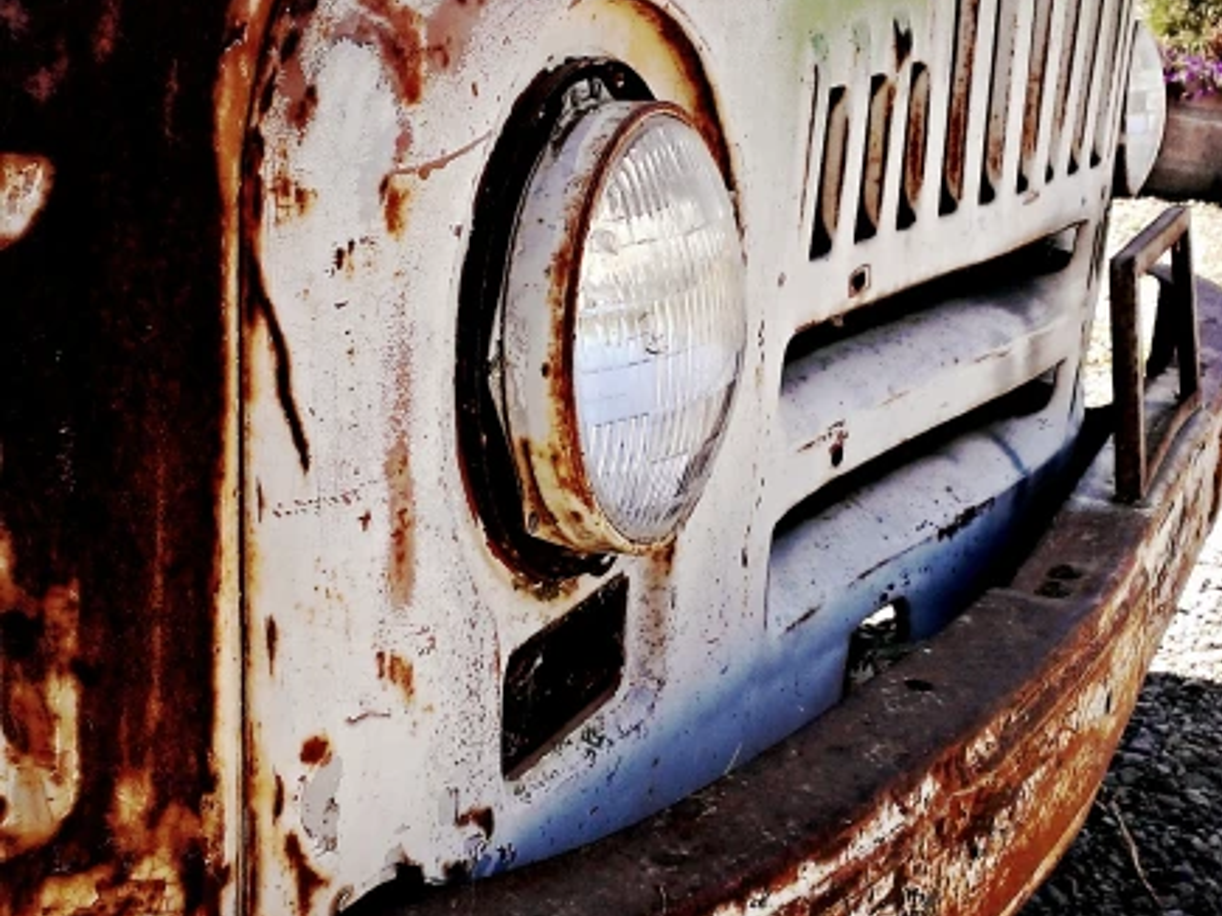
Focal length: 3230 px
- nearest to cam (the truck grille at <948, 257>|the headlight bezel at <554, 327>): The headlight bezel.
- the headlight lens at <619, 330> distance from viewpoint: 133.1 centimeters.
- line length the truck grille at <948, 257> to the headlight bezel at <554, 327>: 48.2 centimeters.
